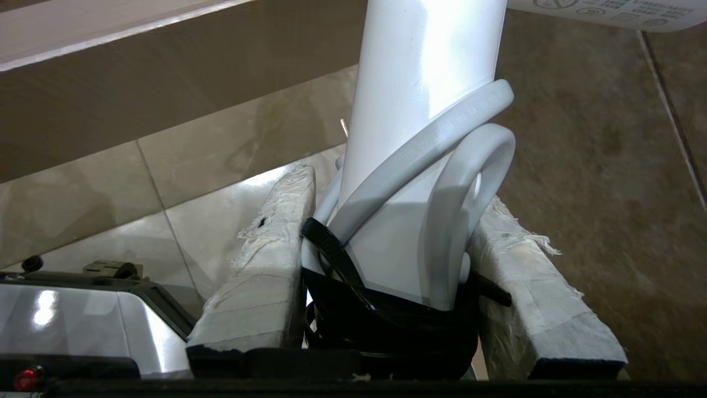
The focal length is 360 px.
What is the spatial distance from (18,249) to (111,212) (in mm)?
161

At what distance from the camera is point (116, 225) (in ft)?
2.142

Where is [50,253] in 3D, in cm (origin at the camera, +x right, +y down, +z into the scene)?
(-54.4, 9.6, 63.5)

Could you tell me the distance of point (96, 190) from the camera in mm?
651

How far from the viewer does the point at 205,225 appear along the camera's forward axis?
680 mm

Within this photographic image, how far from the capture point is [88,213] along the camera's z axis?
0.645m

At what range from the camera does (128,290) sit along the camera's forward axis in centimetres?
49.9

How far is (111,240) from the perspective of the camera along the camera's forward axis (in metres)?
0.651

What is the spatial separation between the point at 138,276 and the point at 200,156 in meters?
0.247

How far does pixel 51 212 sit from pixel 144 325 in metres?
0.327

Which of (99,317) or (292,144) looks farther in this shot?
(292,144)

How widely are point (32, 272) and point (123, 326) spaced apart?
6.54 inches

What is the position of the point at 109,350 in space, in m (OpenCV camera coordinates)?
(-0.330, 0.203, 0.478)

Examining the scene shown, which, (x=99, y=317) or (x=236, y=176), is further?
(x=236, y=176)

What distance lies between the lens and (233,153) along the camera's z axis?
27.42 inches

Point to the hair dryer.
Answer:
(420, 83)

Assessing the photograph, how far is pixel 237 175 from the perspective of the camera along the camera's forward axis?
2.283ft
